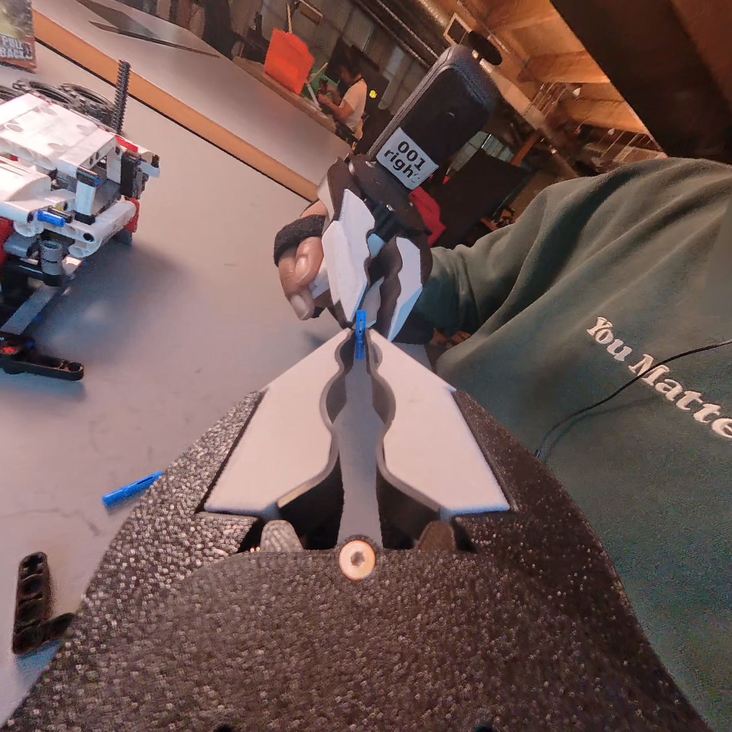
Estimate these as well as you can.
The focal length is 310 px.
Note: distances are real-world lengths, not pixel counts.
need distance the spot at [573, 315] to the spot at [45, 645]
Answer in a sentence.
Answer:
I'd say 0.367 m.
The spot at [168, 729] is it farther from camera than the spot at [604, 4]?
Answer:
no
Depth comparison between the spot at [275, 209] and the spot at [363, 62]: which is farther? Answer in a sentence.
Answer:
The spot at [363, 62] sits farther back.
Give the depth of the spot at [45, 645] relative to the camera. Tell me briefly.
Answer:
0.104 m or so.
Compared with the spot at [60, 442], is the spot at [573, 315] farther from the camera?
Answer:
yes
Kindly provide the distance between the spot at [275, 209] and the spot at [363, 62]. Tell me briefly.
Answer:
About 5.549 m, straight-line.
